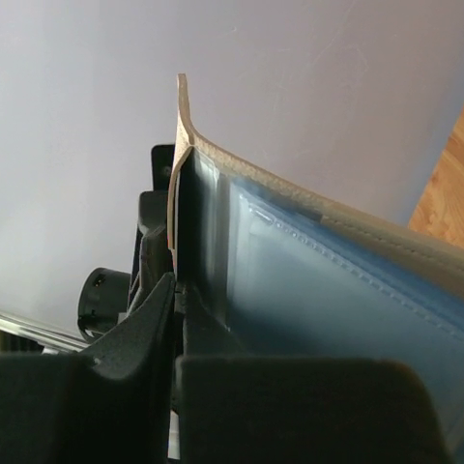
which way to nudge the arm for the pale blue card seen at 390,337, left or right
Right.
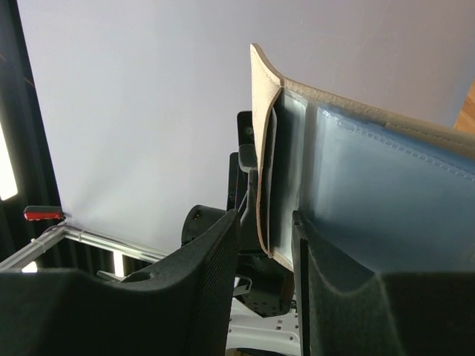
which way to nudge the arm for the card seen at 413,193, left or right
Right.
